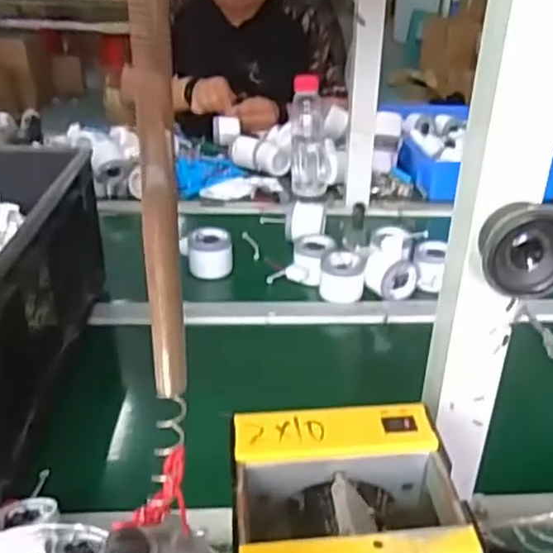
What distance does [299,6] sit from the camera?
1.544m

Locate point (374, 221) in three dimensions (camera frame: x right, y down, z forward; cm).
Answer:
(17.4, -9.7, 114.8)

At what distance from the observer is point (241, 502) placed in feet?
1.137

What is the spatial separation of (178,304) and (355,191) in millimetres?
947

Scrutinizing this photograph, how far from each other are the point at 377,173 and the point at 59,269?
70.5cm

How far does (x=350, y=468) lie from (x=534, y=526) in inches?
8.09

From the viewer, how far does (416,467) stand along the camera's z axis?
1.296 feet

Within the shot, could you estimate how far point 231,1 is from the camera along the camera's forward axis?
1369 mm

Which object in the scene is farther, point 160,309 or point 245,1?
point 245,1

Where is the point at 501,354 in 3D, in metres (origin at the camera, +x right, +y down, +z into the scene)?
(0.149, 0.051, 0.418)

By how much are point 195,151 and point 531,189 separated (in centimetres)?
99.9

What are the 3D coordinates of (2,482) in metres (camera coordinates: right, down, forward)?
(-0.225, 0.170, 0.552)

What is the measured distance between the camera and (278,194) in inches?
45.40

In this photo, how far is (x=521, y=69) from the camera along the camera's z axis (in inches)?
13.32

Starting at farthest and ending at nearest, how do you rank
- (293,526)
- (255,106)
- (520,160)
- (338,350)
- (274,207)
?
(255,106)
(338,350)
(274,207)
(293,526)
(520,160)

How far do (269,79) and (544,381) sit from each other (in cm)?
100.3

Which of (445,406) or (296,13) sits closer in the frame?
(445,406)

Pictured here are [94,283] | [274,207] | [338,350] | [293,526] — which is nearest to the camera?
[293,526]

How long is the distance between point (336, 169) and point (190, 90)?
465mm

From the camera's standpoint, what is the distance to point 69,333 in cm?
73.2

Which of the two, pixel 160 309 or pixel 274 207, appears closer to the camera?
pixel 160 309

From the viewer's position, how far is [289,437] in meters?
0.386

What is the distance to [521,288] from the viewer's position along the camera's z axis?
1.162ft
